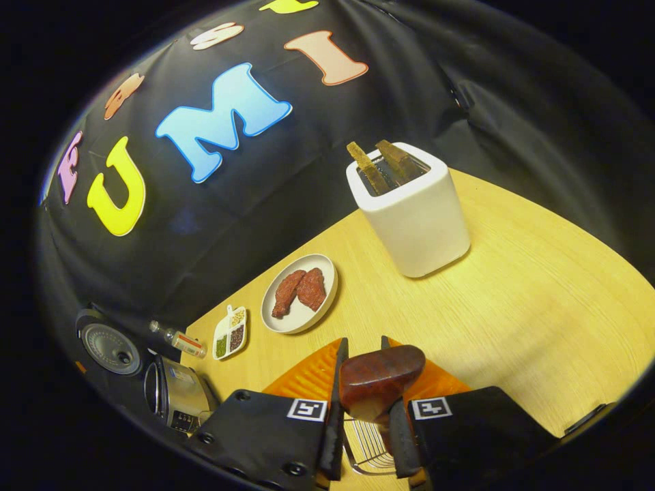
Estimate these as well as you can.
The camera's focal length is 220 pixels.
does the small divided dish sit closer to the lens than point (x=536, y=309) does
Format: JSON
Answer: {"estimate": false}
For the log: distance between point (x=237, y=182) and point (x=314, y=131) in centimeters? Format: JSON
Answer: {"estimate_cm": 25.7}
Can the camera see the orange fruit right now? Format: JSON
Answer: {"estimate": false}
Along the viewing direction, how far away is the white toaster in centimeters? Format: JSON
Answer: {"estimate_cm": 20.3}
